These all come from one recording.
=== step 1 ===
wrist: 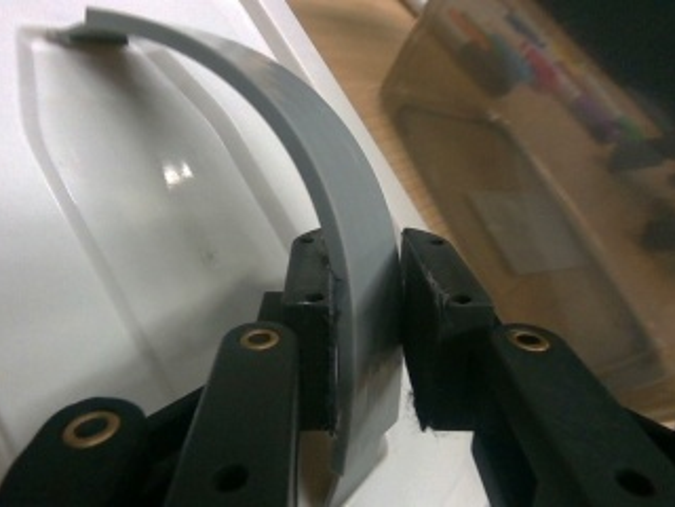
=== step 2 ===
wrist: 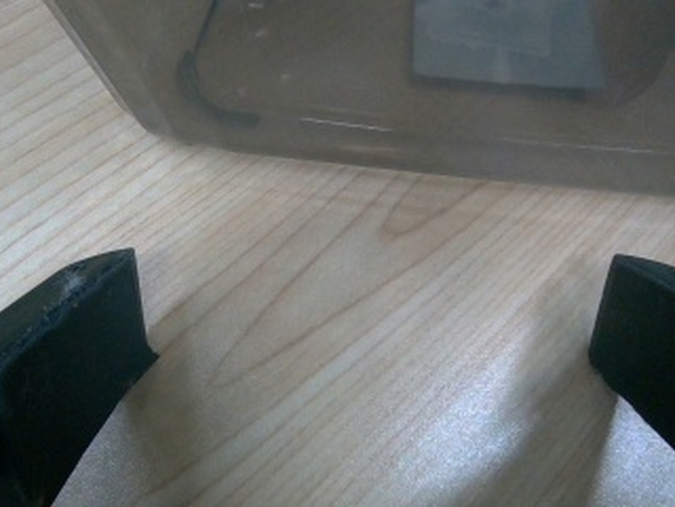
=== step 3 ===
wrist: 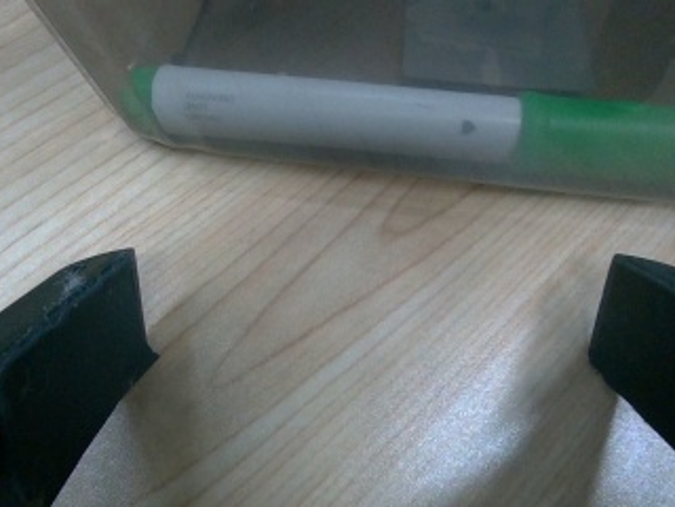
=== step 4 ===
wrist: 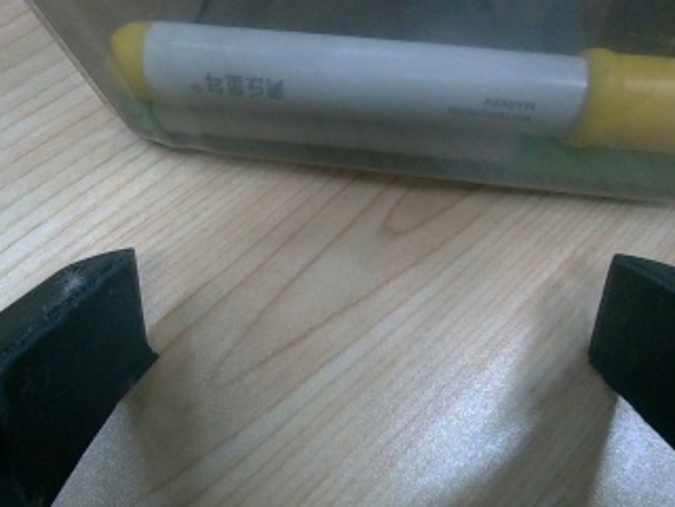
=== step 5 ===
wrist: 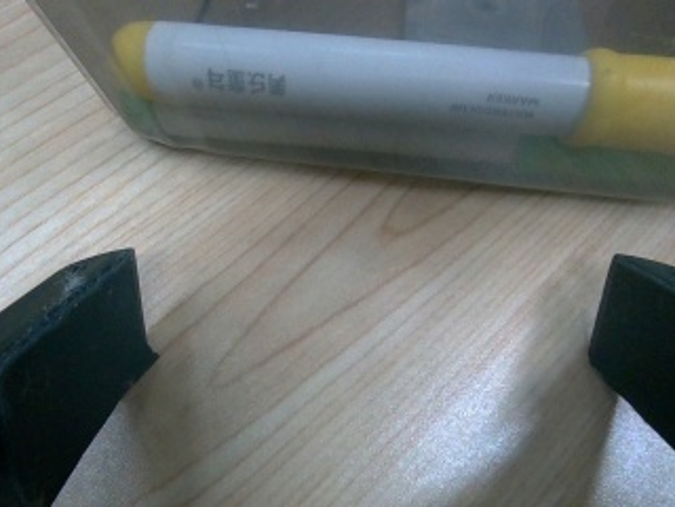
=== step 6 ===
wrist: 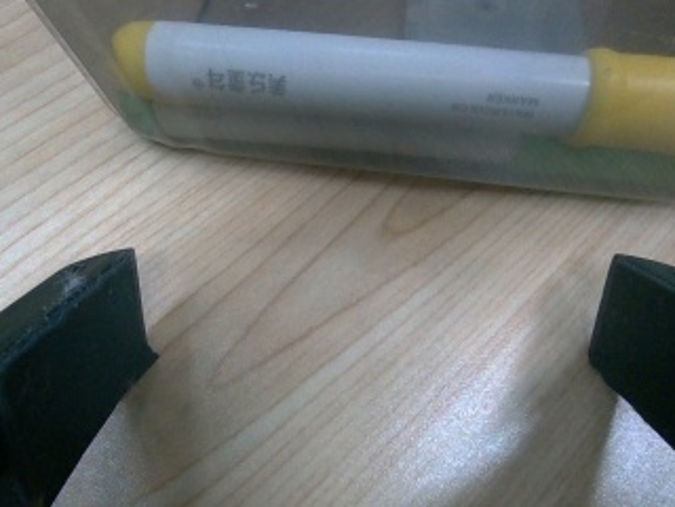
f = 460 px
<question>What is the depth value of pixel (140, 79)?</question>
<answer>92 mm</answer>
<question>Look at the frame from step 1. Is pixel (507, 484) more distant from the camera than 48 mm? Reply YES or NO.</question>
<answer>YES</answer>
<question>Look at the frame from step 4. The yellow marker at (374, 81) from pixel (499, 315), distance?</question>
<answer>57 mm</answer>
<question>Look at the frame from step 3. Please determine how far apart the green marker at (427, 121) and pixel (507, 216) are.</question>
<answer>32 mm</answer>
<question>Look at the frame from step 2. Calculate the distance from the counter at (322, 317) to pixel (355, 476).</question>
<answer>32 mm</answer>
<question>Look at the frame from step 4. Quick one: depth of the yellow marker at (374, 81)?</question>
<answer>83 mm</answer>
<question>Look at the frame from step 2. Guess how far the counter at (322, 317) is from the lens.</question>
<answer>101 mm</answer>
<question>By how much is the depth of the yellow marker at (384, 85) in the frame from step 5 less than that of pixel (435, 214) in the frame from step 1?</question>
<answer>136 mm</answer>
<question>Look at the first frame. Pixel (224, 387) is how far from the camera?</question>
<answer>61 mm</answer>
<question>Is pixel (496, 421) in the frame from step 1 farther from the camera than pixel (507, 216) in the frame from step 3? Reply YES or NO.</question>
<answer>NO</answer>
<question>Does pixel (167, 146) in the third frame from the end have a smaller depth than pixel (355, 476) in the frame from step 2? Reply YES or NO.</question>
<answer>NO</answer>
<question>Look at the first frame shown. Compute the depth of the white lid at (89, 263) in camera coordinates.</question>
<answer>115 mm</answer>
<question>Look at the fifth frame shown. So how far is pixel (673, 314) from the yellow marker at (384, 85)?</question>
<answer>60 mm</answer>
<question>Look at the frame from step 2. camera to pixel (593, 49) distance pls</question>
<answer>135 mm</answer>
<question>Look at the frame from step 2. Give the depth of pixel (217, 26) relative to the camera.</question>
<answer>135 mm</answer>
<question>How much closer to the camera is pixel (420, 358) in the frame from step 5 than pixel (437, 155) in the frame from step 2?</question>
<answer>21 mm</answer>
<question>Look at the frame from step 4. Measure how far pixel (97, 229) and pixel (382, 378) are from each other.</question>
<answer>75 mm</answer>
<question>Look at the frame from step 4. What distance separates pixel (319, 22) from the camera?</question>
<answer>75 mm</answer>
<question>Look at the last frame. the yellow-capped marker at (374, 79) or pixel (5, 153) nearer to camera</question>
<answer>The yellow-capped marker at (374, 79)</answer>
